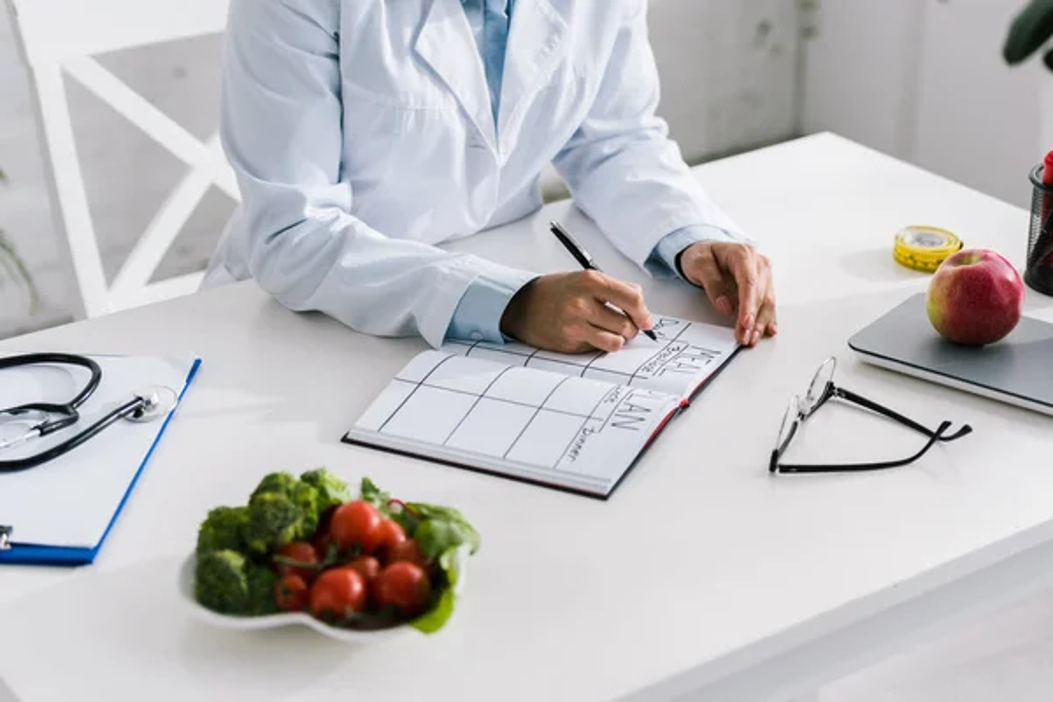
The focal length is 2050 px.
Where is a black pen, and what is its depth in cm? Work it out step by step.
Location: (581, 257)
Edges: (551, 223), (657, 339)
Size in the image = sqrt((657 - 551)^2 + (339 - 223)^2) = 157 px
Real size: about 12.5 cm
Distance from the camera = focal length * real size / size in the image = 2050 * 12.5 / 157 = 163.2 cm
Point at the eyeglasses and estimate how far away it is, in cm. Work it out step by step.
Location: (832, 392)
Edges: (783, 420), (969, 432)
Size in the image = sqrt((969 - 783)^2 + (432 - 420)^2) = 186 px
Real size: about 13.1 cm
Distance from the camera = focal length * real size / size in the image = 2050 * 13.1 / 186 = 144.4 cm
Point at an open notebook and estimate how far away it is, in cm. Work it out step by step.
Location: (544, 406)
Edges: (344, 437), (734, 353)
Size in the image = sqrt((734 - 344)^2 + (437 - 353)^2) = 399 px
Real size: about 28.0 cm
Distance from the camera = focal length * real size / size in the image = 2050 * 28.0 / 399 = 143.9 cm
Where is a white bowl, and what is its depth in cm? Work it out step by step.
Location: (292, 616)
Edges: (190, 609), (460, 592)
Size in the image = sqrt((460 - 190)^2 + (609 - 592)^2) = 271 px
Real size: about 16.0 cm
Distance from the camera = focal length * real size / size in the image = 2050 * 16.0 / 271 = 121.0 cm
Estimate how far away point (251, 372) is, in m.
1.526
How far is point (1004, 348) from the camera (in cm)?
150.6
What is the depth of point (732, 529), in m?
1.320
